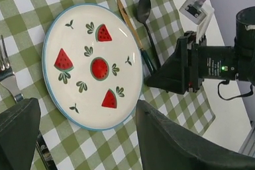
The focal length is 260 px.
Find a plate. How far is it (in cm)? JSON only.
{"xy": [91, 67], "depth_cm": 42.4}
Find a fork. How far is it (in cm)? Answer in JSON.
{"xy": [6, 72], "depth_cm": 33.8}
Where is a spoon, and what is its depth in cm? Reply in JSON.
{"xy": [143, 12], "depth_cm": 52.3}
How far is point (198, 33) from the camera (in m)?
0.420
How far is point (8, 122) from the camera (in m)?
0.102
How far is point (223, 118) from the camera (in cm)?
70.1
